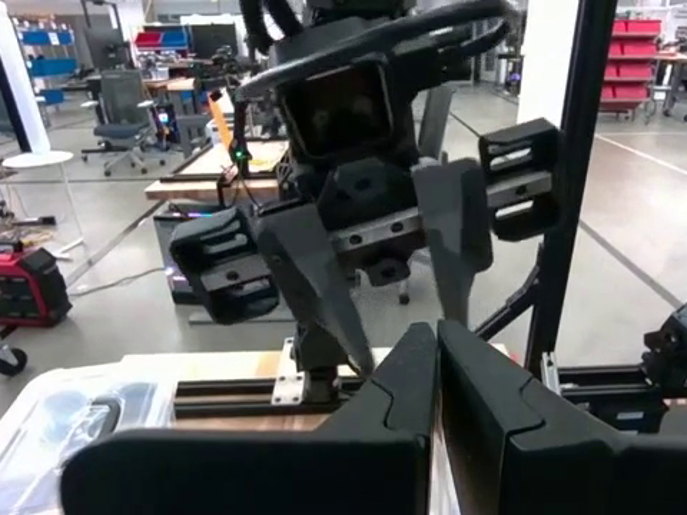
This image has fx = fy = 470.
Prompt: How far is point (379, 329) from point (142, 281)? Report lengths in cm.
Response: ~153.5cm

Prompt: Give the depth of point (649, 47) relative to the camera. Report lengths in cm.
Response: ~527.2cm

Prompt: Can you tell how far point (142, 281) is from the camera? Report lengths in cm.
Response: ~297.1cm

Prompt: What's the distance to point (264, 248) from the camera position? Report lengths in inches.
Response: ~7.9in

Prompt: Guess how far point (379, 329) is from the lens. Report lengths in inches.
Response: ~96.8in

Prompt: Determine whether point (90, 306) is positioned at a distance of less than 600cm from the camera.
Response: Yes

